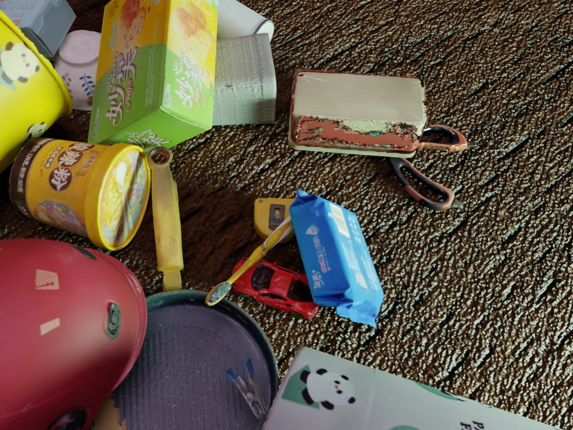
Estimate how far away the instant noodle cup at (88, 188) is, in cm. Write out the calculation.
Endpoints: (9, 194), (149, 194)
Physical size ≈ 15.6 cm
Size in pixels = 149 - 9 = 140 px
Focal length ≈ 550 px
Distance from the camera = focal length · physical size / size in pixels = 550 · 15.6 / 140 = 61.3 cm
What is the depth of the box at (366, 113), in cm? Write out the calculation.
Endpoints: (290, 111), (426, 120)
Physical size ≈ 17.3 cm
Size in pixels = √((426 - 290)² + (120 - 111)²) = 136 px
Distance from the camera = focal length · physical size / size in pixels = 550 · 17.3 / 136 = 70.0 cm
